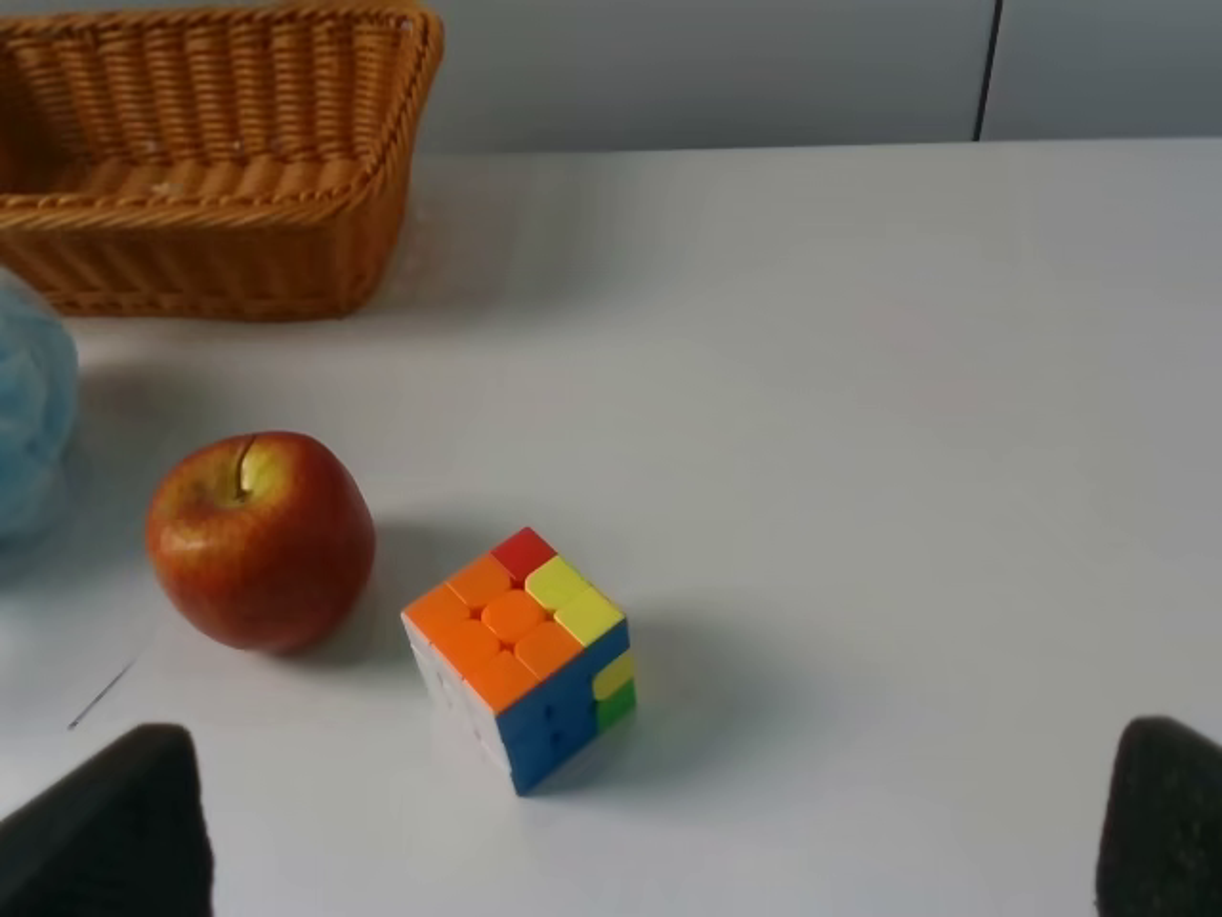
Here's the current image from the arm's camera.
1. The orange wicker basket and the colourful puzzle cube: which of them is farther from the lens?
orange wicker basket
2. How much is the width of the colourful puzzle cube? Give it in centimetres.
6.4
